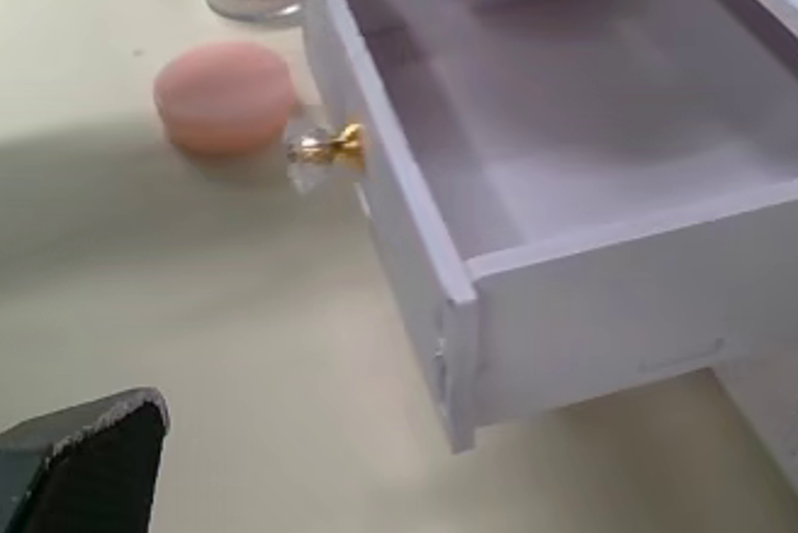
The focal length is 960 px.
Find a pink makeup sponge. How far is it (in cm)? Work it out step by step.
Location: (227, 93)
Edges: (161, 116), (293, 83)
Size in pixels = sqrt((293 - 161)**2 + (116 - 83)**2) = 136 px
Real size ~ 5.1 cm
Distance = focal length * real size / size in pixels = 960 * 5.1 / 136 = 36.0 cm
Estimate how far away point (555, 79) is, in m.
0.255
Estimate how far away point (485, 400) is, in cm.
18.4
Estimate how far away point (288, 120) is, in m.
0.364
